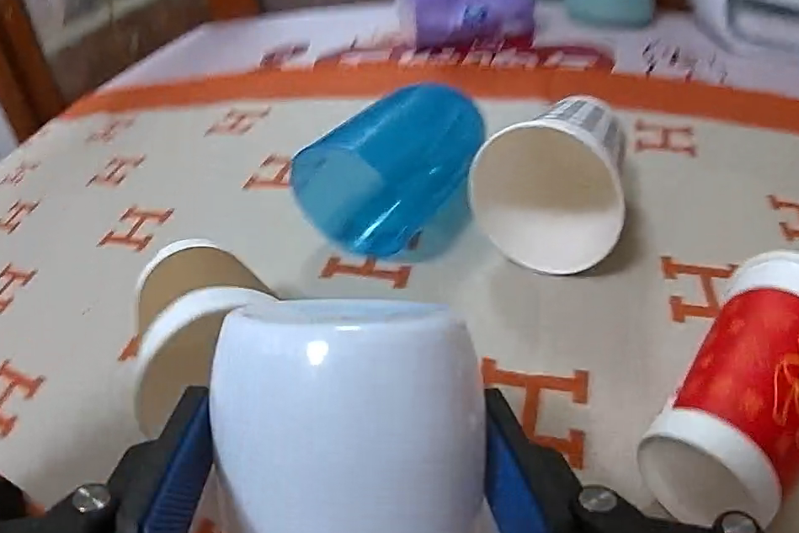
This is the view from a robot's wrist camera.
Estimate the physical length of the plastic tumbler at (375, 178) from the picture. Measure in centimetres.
That's around 11.0 cm.
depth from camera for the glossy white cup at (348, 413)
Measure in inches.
3.4 in.
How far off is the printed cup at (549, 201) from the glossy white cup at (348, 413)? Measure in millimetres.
Best guess: 172 mm.
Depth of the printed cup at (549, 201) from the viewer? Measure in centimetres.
Roughly 22.0 cm.
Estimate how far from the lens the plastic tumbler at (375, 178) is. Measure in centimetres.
It's about 22.7 cm away.
